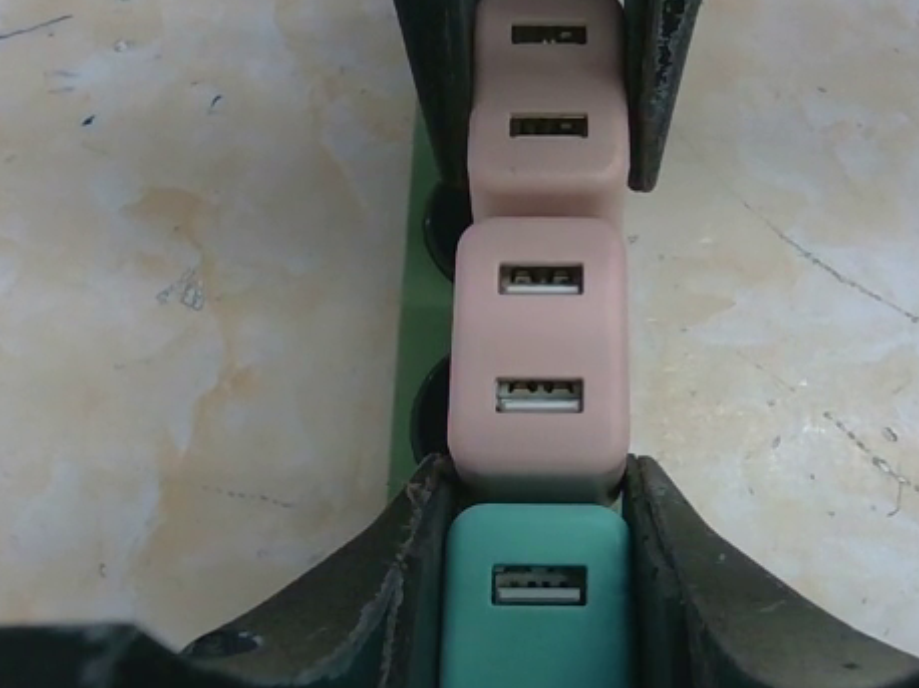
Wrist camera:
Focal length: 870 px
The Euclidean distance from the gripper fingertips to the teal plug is 4.3 centimeters.
